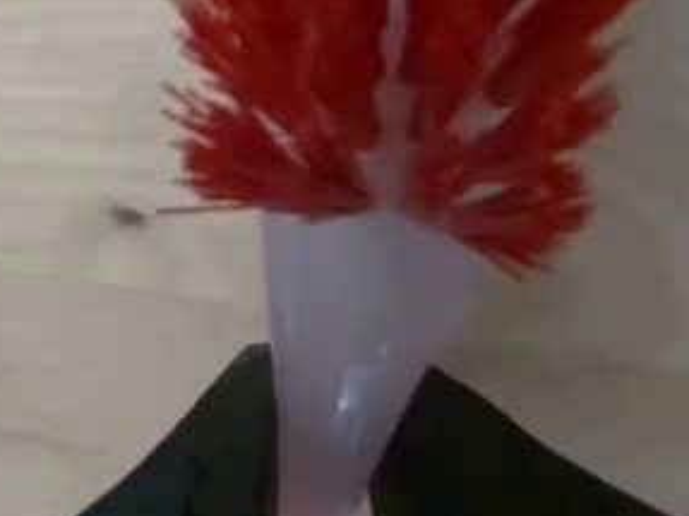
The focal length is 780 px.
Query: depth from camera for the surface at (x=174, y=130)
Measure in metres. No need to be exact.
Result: 0.12 m
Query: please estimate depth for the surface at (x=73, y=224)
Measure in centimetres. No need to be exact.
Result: 13 cm
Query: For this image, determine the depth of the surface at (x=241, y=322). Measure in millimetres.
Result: 126 mm
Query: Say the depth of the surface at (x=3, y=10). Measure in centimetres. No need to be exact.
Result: 12 cm
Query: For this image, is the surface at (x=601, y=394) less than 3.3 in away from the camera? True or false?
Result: False
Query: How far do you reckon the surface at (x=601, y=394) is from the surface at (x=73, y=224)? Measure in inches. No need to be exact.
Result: 3 in
